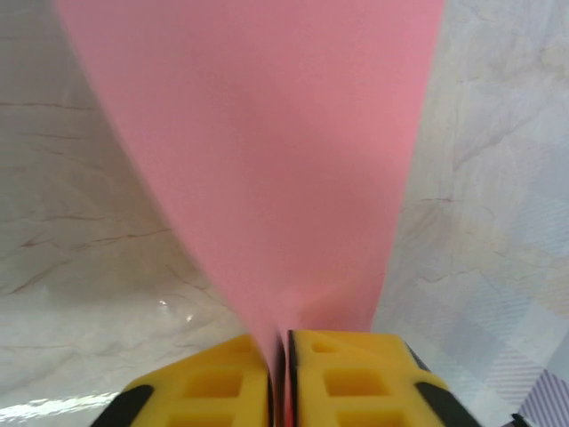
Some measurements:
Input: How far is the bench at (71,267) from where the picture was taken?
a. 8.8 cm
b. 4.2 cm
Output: a. 8.8 cm
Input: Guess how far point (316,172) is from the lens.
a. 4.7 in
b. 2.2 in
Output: a. 4.7 in
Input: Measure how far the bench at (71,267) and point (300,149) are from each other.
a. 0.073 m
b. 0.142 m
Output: a. 0.073 m
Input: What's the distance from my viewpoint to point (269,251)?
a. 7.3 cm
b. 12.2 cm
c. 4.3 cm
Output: b. 12.2 cm
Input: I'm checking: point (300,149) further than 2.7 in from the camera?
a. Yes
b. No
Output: a. Yes
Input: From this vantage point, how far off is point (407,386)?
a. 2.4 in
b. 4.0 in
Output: a. 2.4 in
